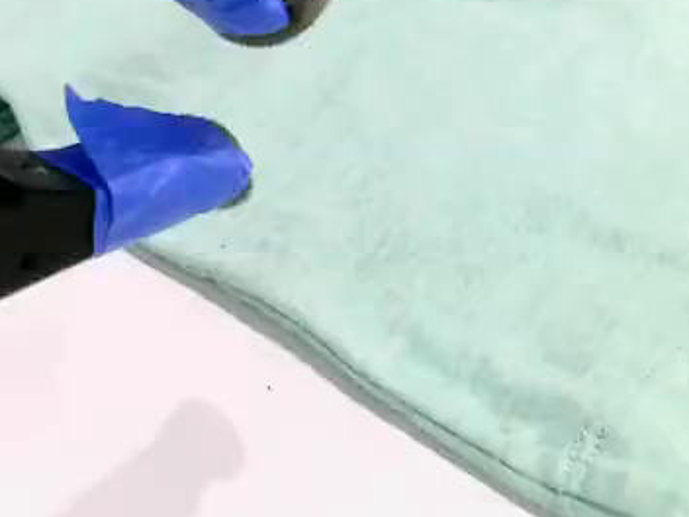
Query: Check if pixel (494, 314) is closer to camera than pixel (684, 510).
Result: No
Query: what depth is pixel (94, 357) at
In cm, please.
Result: 25.3 cm
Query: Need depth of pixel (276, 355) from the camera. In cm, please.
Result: 24.9 cm
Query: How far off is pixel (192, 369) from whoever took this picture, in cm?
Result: 24.7 cm
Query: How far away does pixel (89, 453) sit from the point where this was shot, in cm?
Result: 22.7 cm
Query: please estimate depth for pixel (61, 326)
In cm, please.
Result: 26.2 cm
